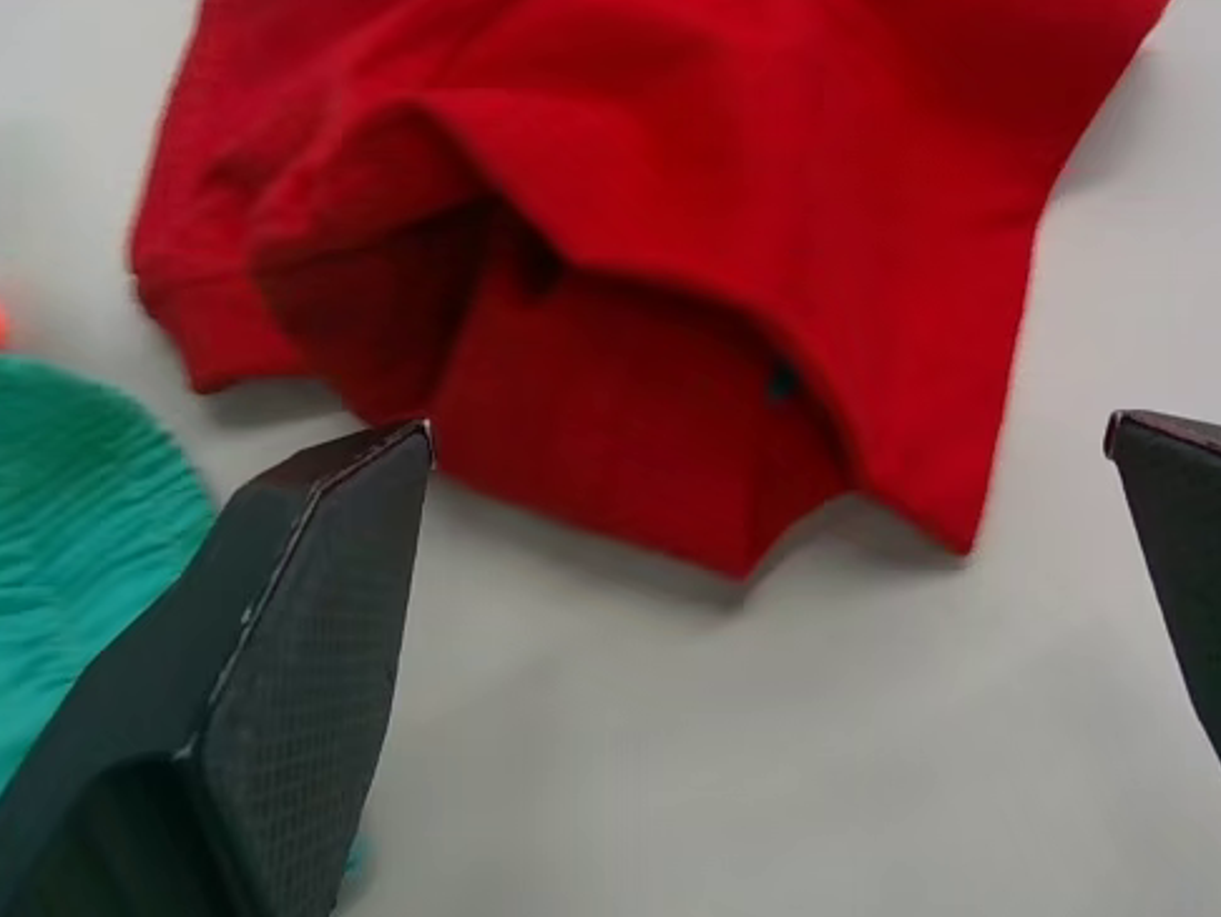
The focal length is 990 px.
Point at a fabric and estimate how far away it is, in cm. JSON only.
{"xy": [621, 104], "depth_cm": 13.8}
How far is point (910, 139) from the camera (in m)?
0.15
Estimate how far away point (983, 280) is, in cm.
14.8
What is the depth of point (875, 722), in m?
0.12
